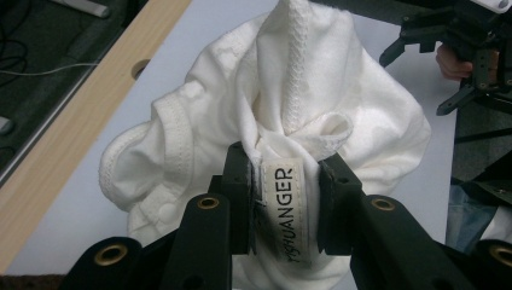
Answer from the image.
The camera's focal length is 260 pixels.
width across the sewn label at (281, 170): 13 millimeters
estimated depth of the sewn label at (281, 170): 83 millimeters
